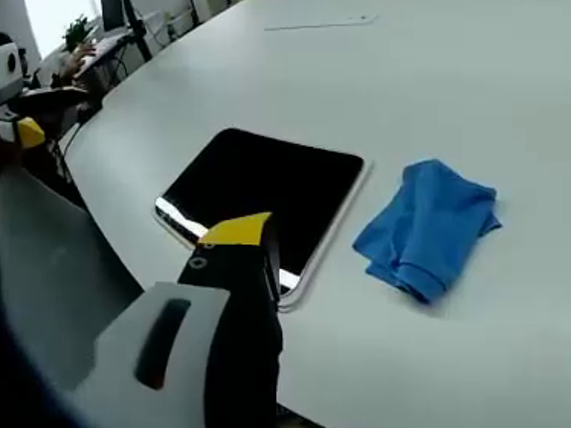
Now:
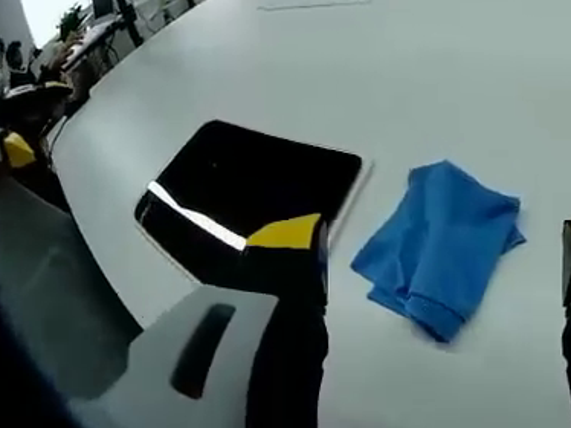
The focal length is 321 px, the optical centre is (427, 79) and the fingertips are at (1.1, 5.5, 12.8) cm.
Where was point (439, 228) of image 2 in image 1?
[425, 214]
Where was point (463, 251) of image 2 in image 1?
[445, 234]
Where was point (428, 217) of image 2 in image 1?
[417, 206]
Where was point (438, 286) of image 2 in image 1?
[424, 261]
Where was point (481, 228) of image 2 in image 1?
[461, 215]
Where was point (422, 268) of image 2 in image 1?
[410, 247]
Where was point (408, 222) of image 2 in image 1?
[401, 210]
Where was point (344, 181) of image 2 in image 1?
[347, 178]
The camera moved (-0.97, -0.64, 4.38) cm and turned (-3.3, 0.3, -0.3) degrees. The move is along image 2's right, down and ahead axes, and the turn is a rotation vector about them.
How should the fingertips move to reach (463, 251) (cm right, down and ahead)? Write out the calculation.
Same point in image 1: (445, 234)
Lens distortion: too large to triangulate
Depth ≈ 16.7 cm
Right of the camera ≈ 2.1 cm
Down from the camera ≈ 10.0 cm
From the fingertips = (right, down, depth) − fingertips = (2.1, 10.0, 16.7) − (1.1, 5.5, 12.8) = (1.0, 4.5, 3.9) cm
Between the fingers? no
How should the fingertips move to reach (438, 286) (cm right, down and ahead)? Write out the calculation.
Same point in image 1: (424, 261)
Lens distortion: too large to triangulate
Depth ≈ 14.4 cm
Right of the camera ≈ 0.6 cm
Down from the camera ≈ 10.9 cm
From the fingertips = (right, down, depth) − fingertips = (0.6, 10.9, 14.4) − (1.1, 5.5, 12.8) = (-0.5, 5.4, 1.6) cm
Between the fingers? no
